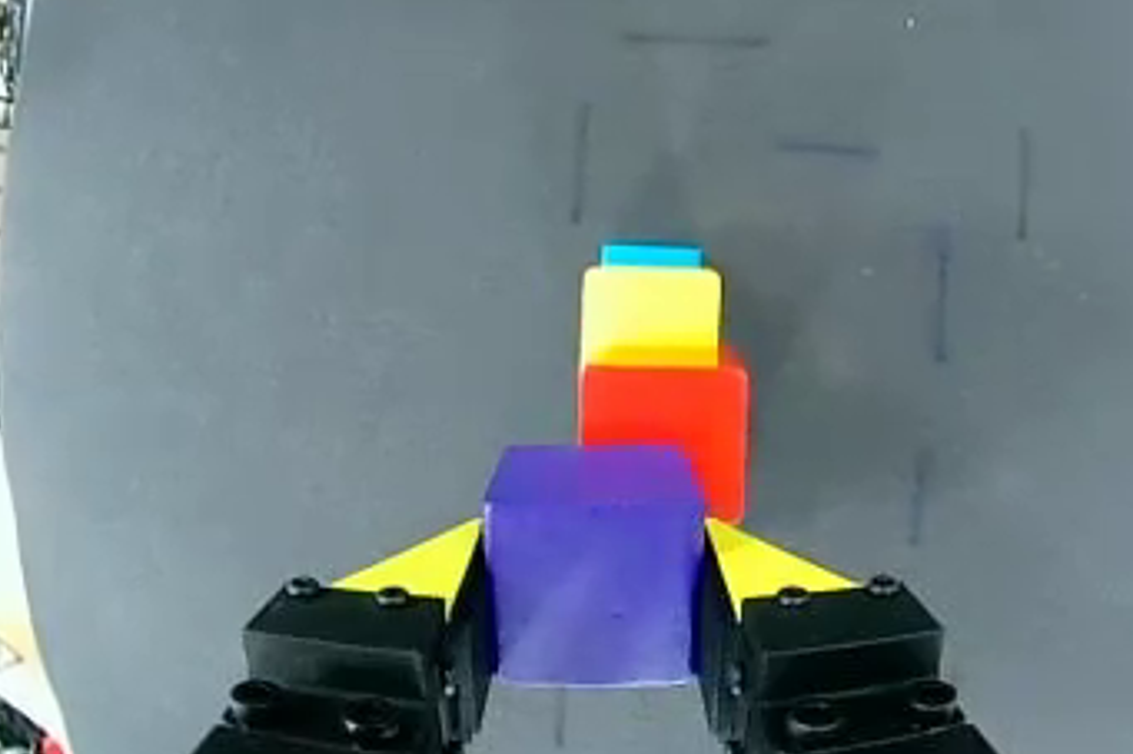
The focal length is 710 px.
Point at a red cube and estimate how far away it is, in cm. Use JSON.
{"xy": [682, 406], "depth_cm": 12.4}
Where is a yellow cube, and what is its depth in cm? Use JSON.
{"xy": [646, 313], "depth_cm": 15.0}
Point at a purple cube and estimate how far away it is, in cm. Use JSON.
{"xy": [593, 529], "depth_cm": 9.3}
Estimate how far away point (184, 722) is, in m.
0.273
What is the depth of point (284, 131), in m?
0.256
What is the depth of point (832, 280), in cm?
23.2
